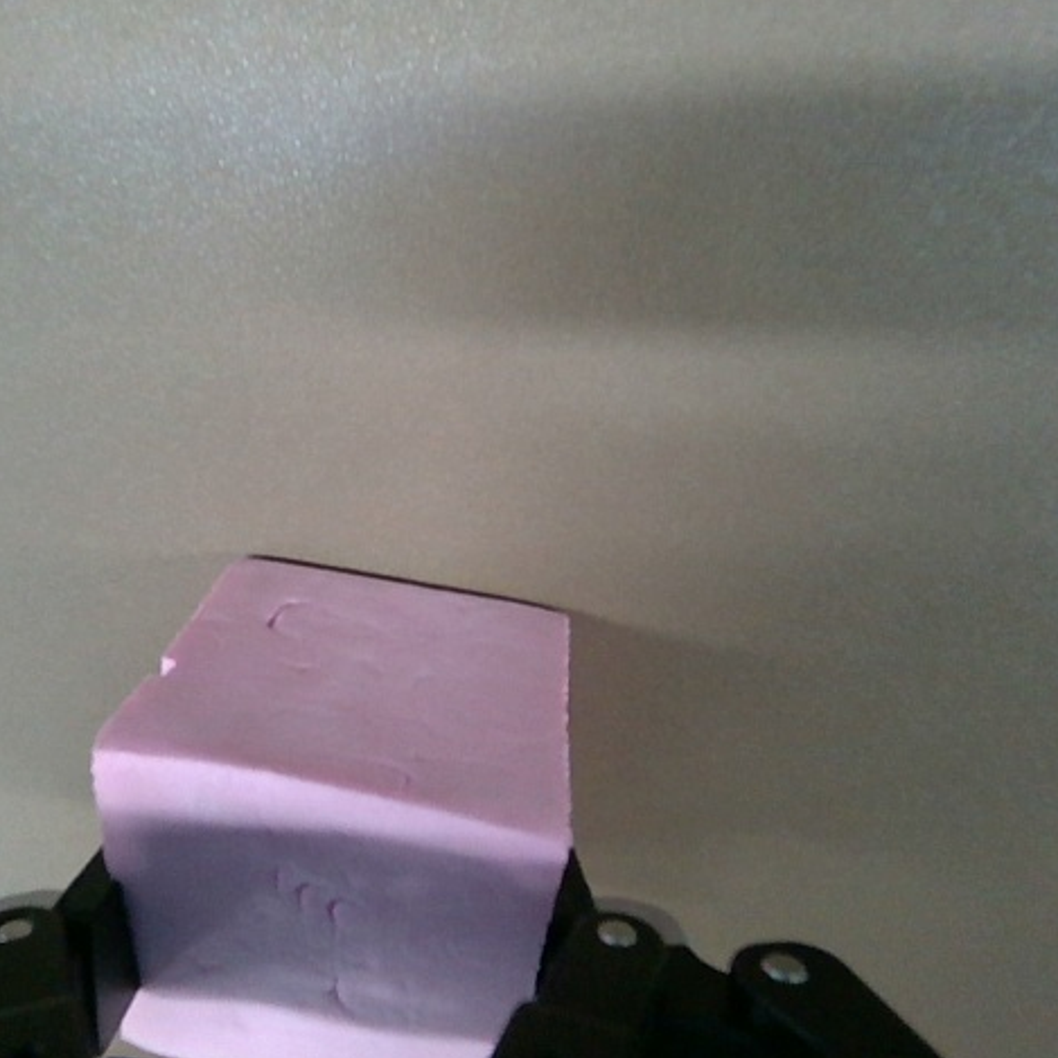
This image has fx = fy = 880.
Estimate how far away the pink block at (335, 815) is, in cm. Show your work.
Real size ≈ 6.1 cm
Endpoints: (102, 815), (569, 815)
Size in the image = 569 - 102 = 467 px
Distance from the camera = focal length · real size / size in the image = 880 · 6.1 / 467 = 11.5 cm
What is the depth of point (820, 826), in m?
0.168
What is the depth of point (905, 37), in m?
0.117
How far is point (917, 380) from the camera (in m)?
0.133
